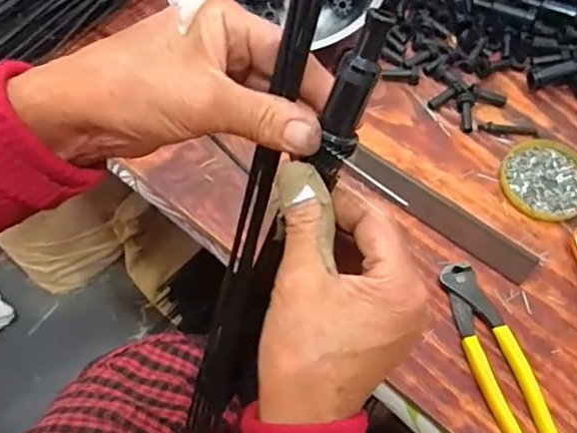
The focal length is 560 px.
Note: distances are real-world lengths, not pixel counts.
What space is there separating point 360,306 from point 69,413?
422 mm

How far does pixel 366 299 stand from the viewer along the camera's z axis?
9.73 inches

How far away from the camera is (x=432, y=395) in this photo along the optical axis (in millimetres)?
408

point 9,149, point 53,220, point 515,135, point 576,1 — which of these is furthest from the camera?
point 53,220

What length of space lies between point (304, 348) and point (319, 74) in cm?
13.3

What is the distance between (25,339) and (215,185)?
3.050ft

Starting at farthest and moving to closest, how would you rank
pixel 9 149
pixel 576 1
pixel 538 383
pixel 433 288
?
pixel 576 1
pixel 433 288
pixel 538 383
pixel 9 149

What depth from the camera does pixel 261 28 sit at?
0.27 meters

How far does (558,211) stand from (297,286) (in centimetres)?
34.7

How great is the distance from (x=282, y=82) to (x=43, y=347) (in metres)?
1.16

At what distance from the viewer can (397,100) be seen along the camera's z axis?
0.57 m

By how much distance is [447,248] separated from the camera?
47.8cm

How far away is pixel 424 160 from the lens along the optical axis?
529mm

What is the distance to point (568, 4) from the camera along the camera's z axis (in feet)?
1.96

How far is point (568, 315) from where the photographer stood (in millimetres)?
443

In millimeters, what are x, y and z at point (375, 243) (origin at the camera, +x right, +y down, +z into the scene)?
(41, 12, 257)

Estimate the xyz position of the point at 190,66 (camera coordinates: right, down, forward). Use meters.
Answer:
(-0.044, -0.068, 0.261)

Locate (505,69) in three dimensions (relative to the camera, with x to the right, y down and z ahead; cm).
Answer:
(23.2, -15.7, 58.8)

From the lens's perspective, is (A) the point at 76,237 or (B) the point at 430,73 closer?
(B) the point at 430,73

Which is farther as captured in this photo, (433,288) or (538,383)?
(433,288)

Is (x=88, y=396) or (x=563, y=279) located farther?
(x=88, y=396)

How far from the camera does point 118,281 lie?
1.29m

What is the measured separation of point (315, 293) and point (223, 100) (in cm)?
9.6
